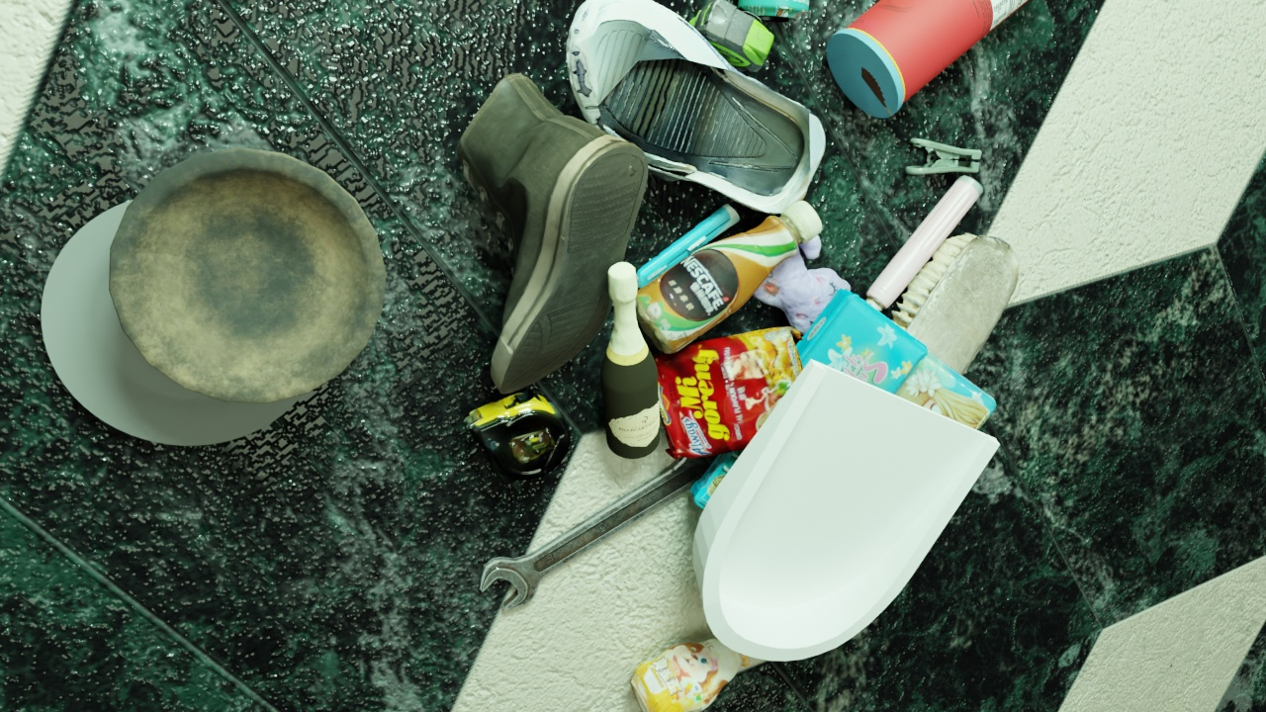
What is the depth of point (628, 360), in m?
0.682
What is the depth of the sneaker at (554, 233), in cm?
67.2
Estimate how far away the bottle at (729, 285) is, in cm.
74.2
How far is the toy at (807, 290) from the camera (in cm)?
79.2
